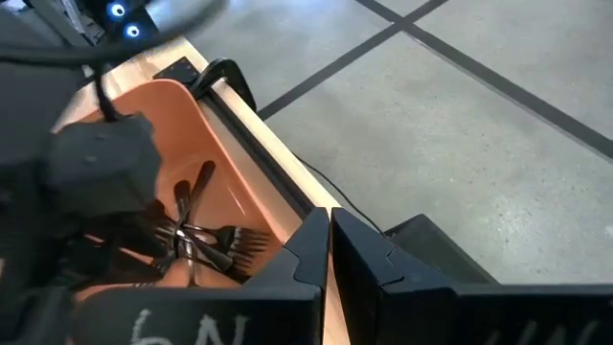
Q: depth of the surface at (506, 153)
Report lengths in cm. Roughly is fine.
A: Maybe 124 cm.
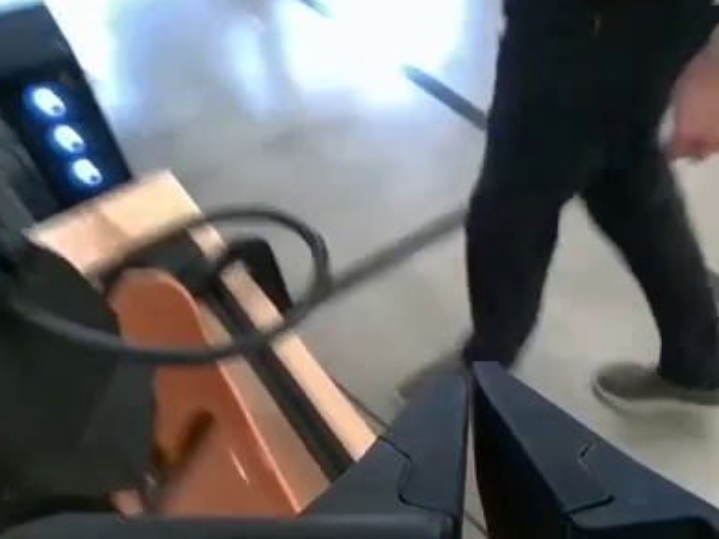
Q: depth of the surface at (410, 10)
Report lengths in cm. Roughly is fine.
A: Maybe 284 cm.
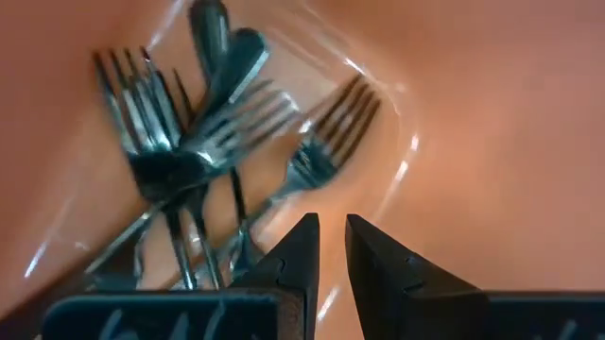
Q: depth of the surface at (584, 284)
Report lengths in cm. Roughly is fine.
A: Maybe 26 cm.
